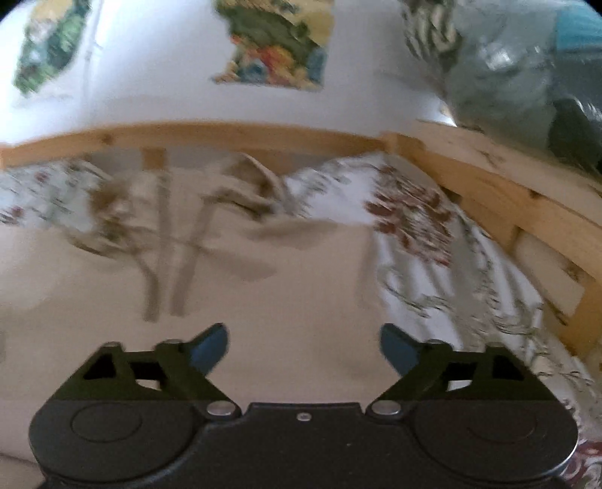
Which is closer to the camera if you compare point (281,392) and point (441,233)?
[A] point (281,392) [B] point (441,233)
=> A
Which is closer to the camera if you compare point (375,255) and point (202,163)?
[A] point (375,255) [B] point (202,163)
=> A
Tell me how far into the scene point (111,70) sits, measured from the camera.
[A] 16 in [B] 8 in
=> A
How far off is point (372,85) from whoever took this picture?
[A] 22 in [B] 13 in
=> A
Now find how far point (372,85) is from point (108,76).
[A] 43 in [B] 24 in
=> B
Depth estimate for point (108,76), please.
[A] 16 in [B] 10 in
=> A
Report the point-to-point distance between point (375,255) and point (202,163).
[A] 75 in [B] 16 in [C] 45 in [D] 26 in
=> B
